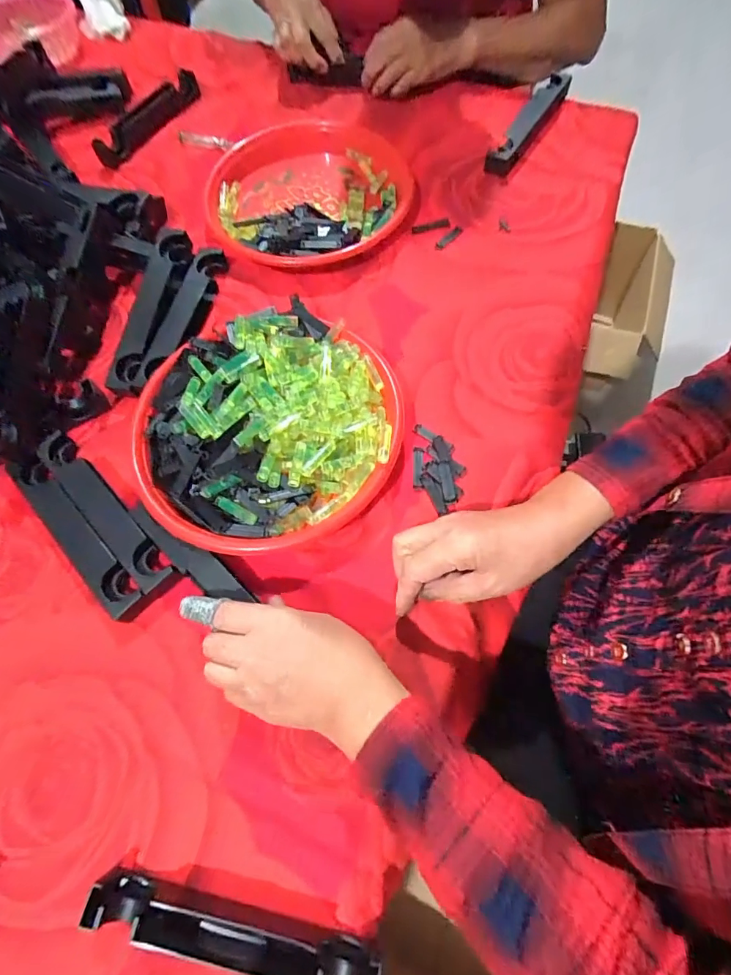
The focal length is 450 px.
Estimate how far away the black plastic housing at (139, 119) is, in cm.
61.0
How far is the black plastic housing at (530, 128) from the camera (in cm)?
60.0
